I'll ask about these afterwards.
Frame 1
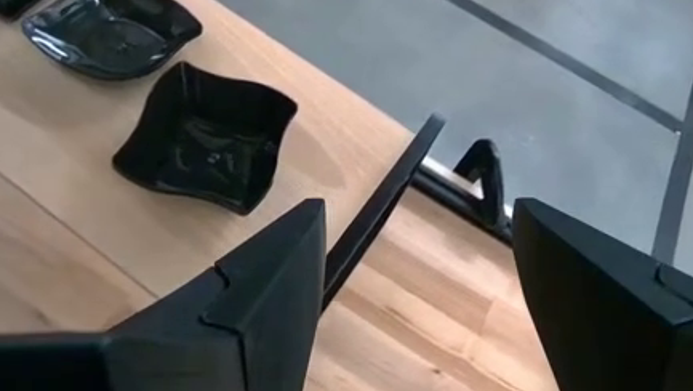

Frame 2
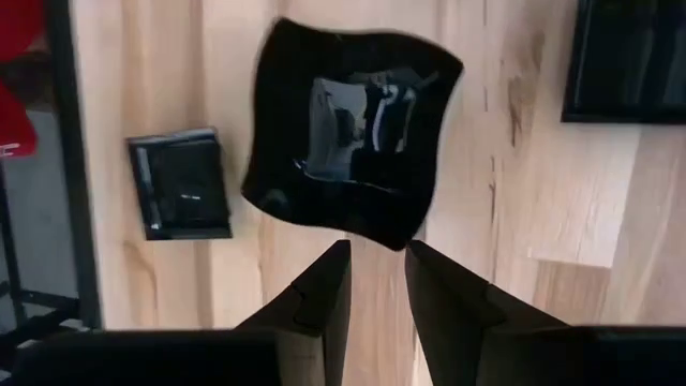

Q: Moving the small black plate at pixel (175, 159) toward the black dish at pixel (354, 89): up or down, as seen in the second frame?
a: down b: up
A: b
